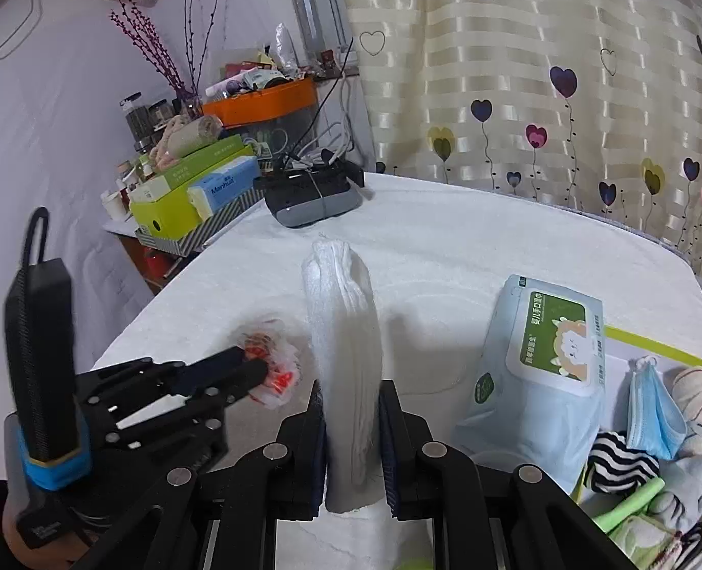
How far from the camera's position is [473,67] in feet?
1.478

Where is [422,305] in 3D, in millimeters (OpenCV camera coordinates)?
(71, 20, 307)

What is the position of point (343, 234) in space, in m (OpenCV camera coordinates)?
(-0.010, -0.069, 0.426)

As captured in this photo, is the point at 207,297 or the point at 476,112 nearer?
the point at 207,297

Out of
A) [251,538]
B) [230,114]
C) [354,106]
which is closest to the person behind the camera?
[251,538]

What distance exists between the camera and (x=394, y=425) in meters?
0.087

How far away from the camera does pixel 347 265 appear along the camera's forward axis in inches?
4.60

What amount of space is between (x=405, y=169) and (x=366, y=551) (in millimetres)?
628

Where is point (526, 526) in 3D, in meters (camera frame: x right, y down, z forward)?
(0.039, 0.052, 0.046)

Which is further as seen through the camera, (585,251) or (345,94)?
(345,94)

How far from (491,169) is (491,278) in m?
0.367

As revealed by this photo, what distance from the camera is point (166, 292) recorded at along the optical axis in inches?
16.01

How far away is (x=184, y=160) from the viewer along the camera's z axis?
0.518m

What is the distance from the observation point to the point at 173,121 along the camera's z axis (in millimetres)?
809

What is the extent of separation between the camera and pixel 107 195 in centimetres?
81.0

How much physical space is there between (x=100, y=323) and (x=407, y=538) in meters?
1.241

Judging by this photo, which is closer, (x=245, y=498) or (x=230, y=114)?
(x=245, y=498)

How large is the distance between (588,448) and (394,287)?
244 millimetres

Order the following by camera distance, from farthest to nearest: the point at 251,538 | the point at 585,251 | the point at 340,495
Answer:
the point at 585,251 > the point at 340,495 > the point at 251,538

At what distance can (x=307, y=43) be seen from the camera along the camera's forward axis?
2.161ft

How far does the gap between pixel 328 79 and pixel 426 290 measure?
0.674 metres

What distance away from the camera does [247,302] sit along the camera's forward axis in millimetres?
355

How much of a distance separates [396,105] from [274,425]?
56.7cm
